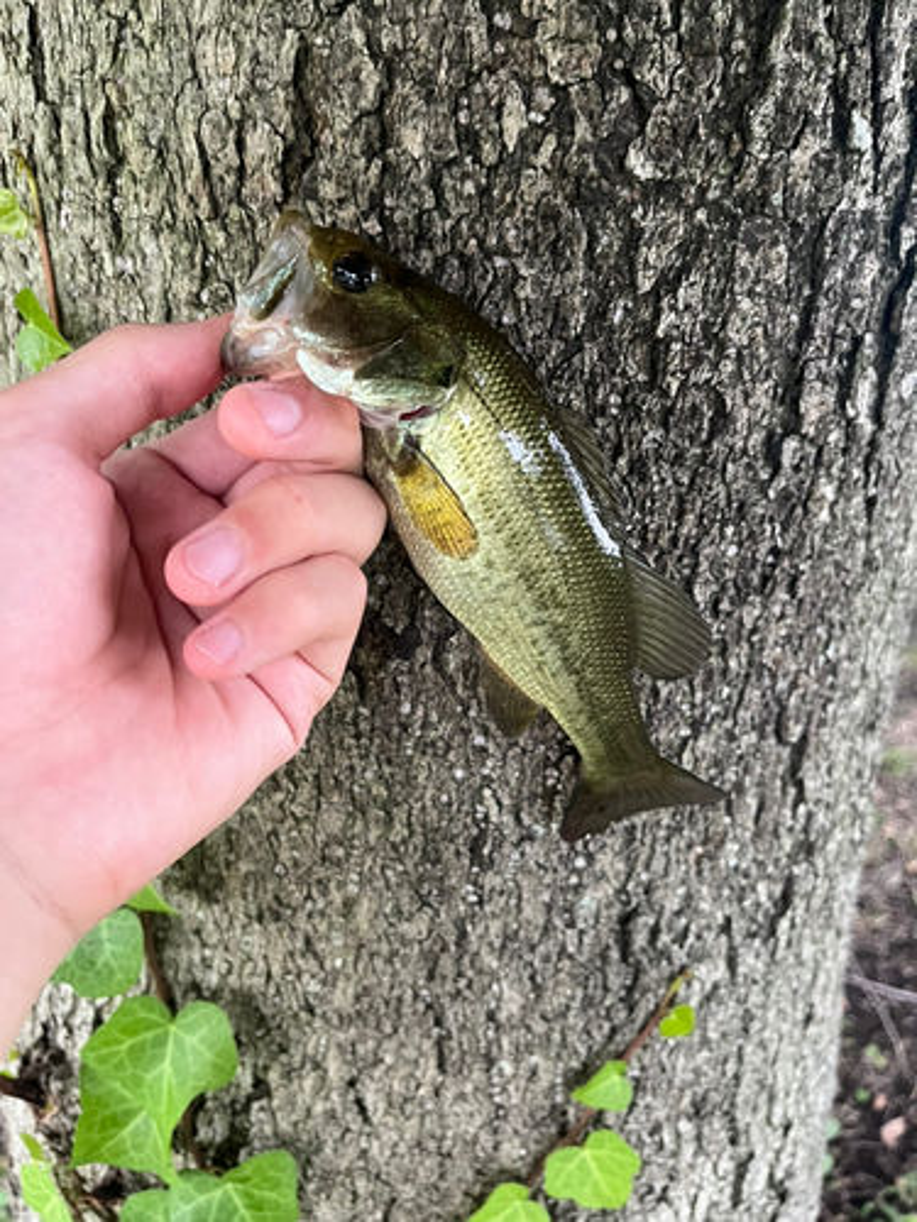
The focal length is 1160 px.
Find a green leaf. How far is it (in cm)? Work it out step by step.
Position in the image: (147, 1081)
Opposite edges: (84, 1164), (204, 1003)
Size in the image = sqrt((204 - 84)^2 + (1164 - 1003)^2) = 201 px
Physical size: about 4.7 cm
Depth = focal length * physical size / size in the image = 1160 * 4.7 / 201 = 27.1 cm
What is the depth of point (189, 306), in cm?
23.7
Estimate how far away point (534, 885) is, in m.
0.278
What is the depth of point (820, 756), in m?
0.285
